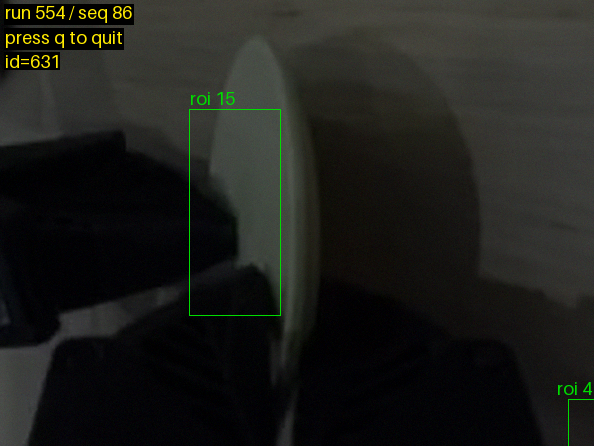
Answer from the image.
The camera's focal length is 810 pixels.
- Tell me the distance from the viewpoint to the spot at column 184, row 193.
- 10 in
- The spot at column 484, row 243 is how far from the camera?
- 8 in
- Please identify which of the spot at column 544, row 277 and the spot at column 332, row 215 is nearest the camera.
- the spot at column 544, row 277
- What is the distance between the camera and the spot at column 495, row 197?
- 8 in
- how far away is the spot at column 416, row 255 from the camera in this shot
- 9 in
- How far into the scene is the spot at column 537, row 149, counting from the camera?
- 8 in
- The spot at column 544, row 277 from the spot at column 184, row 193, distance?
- 4 in
